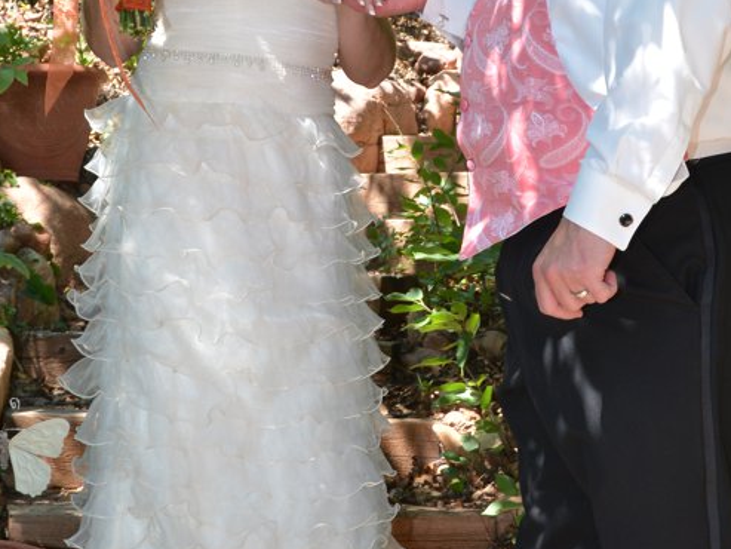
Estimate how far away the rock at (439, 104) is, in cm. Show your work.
Opposite edges: (445, 71), (438, 132)
Actual size ≈ 24.6 cm
Apparent size = √((445 − 438)² + (132 − 71)²) = 61 px
Focal length ≈ 1640 px
Depth = focal length × actual size / apparent size = 1640 × 24.6 / 61 = 661.4 cm
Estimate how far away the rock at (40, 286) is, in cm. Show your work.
Opposite edges: (28, 247), (28, 327)
Actual size ≈ 24.2 cm
Apparent size = 327 − 247 = 80 px
Depth = focal length × actual size / apparent size = 1640 × 24.2 / 80 = 496.1 cm
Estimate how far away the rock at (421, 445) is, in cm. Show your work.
Opposite edges: (381, 446), (462, 446)
Actual size ≈ 22.4 cm
Apparent size = 462 − 381 = 81 px
Depth = focal length × actual size / apparent size = 1640 × 22.4 / 81 = 453.5 cm
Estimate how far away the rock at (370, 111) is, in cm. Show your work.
Opposite edges: (334, 106), (415, 107)
Actual size ≈ 31.3 cm
Apparent size = √((415 − 334)² + (107 − 106)²) = 81 px
Depth = focal length × actual size / apparent size = 1640 × 31.3 / 81 = 633.7 cm
